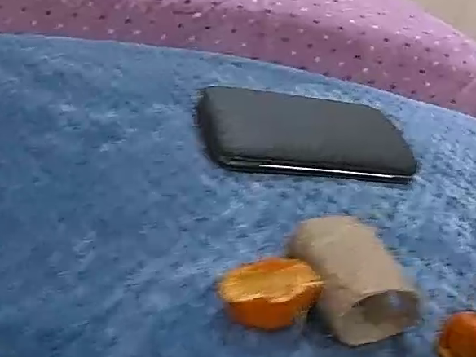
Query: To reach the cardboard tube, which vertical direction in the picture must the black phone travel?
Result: Down
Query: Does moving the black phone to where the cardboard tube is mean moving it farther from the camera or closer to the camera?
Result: Closer
